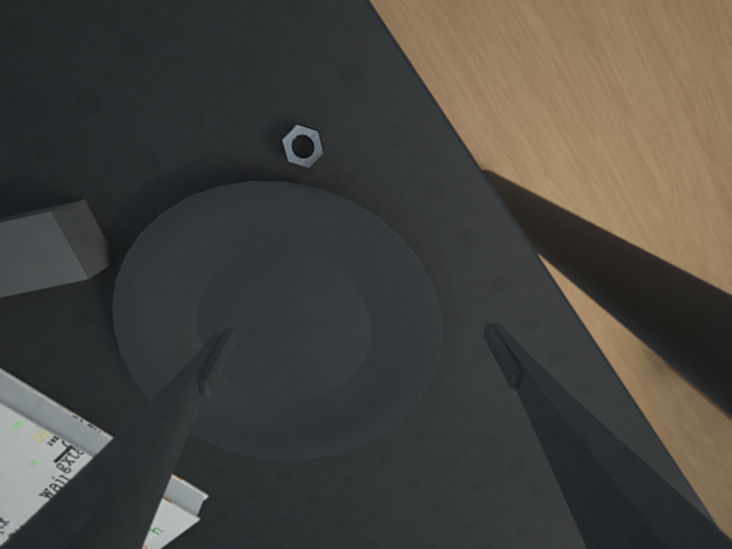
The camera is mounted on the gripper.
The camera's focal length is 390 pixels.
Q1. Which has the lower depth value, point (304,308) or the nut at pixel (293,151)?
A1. The nearer one is the nut at pixel (293,151).

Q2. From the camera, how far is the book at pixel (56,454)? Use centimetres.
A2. The camera is 23.1 centimetres from the book at pixel (56,454).

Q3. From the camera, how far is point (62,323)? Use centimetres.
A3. 21.5 centimetres.

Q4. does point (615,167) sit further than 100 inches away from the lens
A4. no

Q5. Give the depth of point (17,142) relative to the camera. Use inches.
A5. It's roughly 6.9 inches from the lens.

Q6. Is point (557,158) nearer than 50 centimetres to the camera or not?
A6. no

